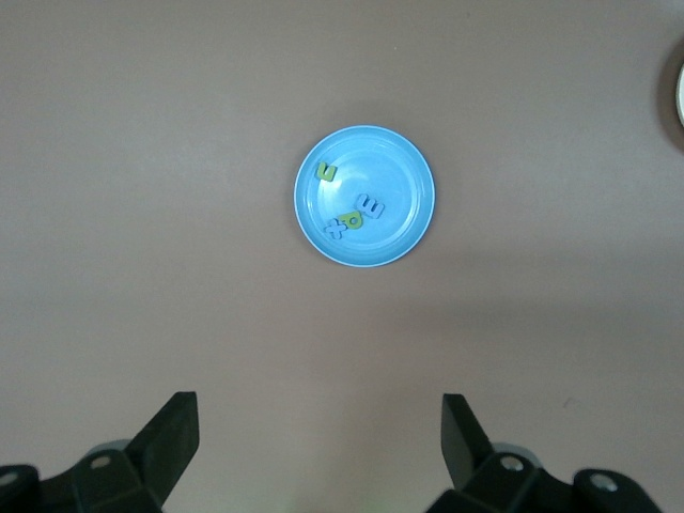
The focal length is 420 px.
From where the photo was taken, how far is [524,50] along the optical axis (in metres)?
0.581

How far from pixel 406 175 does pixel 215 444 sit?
0.526m

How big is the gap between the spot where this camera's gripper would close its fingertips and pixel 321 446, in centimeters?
56.4

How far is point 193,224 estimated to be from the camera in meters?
0.623

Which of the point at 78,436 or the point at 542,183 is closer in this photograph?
the point at 542,183

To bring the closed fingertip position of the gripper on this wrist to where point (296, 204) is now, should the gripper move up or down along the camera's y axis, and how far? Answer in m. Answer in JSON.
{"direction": "up", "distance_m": 0.143}

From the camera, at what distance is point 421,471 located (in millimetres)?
677

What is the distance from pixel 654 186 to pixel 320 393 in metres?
0.594

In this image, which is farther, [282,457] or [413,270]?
[282,457]

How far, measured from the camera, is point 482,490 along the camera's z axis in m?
0.093

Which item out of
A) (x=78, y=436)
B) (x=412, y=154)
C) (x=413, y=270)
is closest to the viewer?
(x=412, y=154)

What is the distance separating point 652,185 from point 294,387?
24.45 inches

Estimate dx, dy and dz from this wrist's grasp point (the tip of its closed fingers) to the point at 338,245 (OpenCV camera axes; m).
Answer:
(0.000, -0.086, 0.451)

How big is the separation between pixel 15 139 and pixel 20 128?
0.018 meters

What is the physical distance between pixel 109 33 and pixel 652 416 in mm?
1010

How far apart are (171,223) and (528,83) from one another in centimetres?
56.1

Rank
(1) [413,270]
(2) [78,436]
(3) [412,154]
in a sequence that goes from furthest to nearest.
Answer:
1. (2) [78,436]
2. (1) [413,270]
3. (3) [412,154]

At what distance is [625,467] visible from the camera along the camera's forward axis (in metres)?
0.670

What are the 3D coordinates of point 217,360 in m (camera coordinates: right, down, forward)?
(-0.203, 0.158, 0.655)

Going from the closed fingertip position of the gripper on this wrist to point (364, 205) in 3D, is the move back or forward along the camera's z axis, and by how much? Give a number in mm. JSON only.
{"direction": "forward", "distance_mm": 443}

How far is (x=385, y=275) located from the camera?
630mm

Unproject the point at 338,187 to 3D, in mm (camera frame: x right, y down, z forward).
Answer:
(-10, -108, 607)

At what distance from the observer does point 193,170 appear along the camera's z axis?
24.08 inches

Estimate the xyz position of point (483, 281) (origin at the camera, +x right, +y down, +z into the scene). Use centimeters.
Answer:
(21.0, 3.1, 62.9)

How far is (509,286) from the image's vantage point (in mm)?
630

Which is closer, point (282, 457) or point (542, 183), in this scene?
point (542, 183)

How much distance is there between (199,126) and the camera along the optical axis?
0.602 metres
